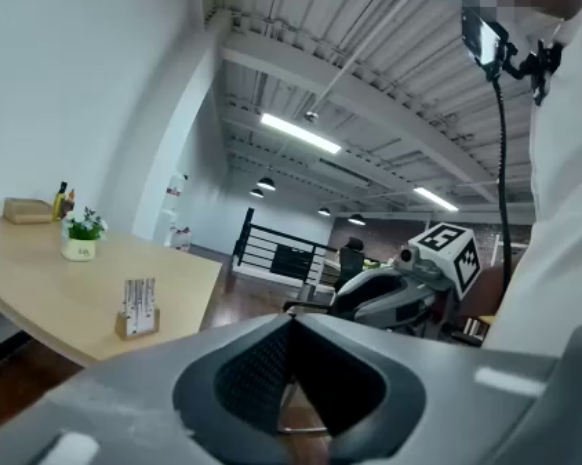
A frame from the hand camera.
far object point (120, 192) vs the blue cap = not visible
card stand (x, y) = (137, 307)
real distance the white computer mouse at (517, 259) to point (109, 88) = not in this picture
